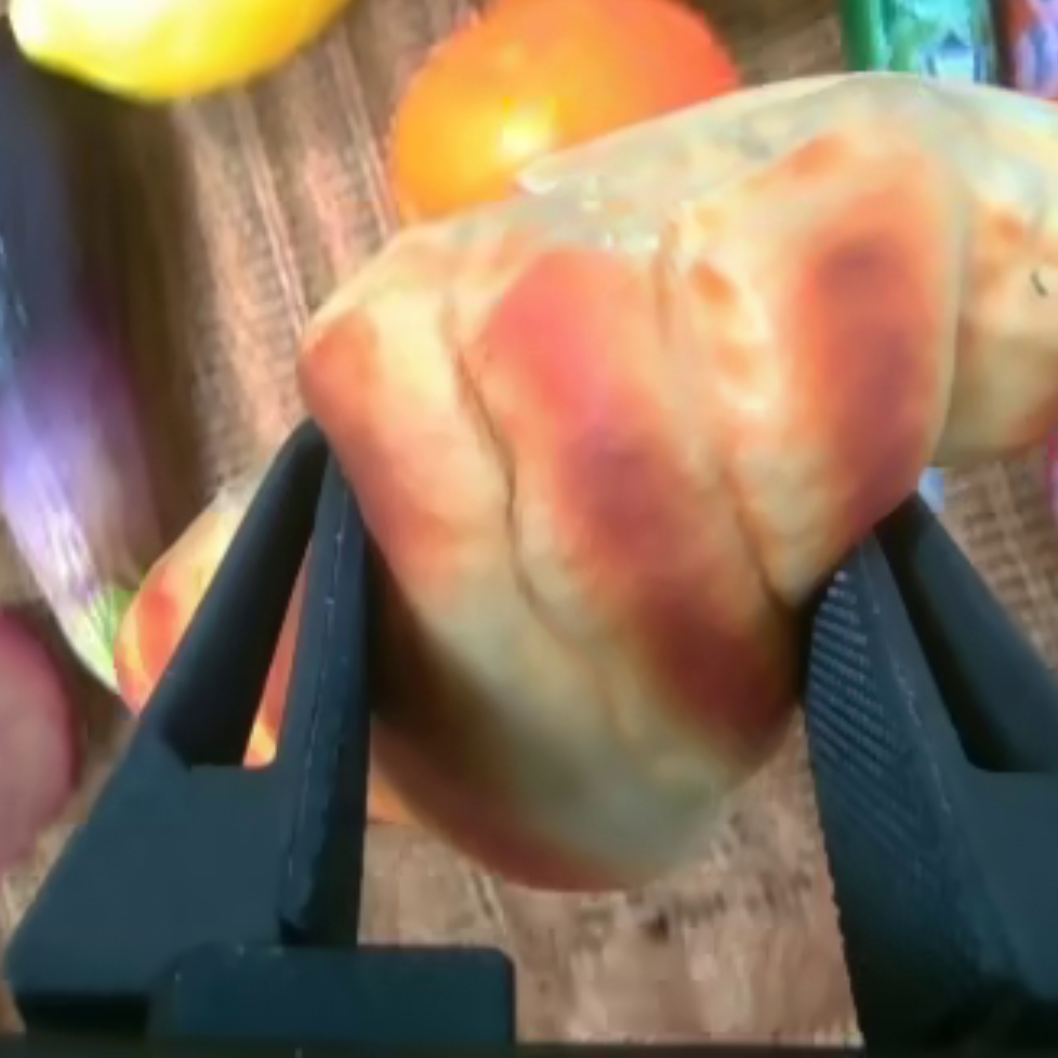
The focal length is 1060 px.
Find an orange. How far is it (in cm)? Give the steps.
Location: (553, 86)
Endpoints: (391, 149), (690, 8)
Size in the image = sqrt((690 - 391)**2 + (149 - 8)**2) = 331 px
Actual size ~ 6.2 cm
Depth = focal length * actual size / size in the image = 1060 * 6.2 / 331 = 19.9 cm
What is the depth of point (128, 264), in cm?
25.0
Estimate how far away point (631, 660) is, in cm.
9.7
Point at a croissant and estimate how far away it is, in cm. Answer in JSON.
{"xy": [744, 446], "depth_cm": 8.7}
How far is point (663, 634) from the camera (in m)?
0.095
